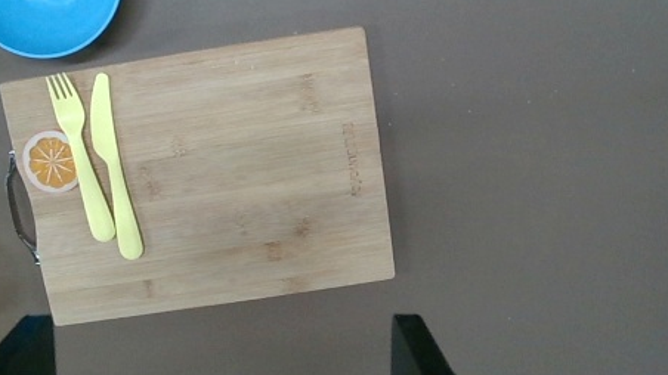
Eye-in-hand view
**Question:** Is 20 cm more than the distance from the fingertips to the yellow knife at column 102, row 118? Return a boolean.
**Answer:** false

**Question:** Along the gripper's pointing direction, how far is the fingertip plane from the orange at column 46, row 155, in centimeters? Digits only.
**Answer:** 35.0

**Question:** On which side, left or right, of the fingers is the orange at column 46, row 155?
**Answer:** left

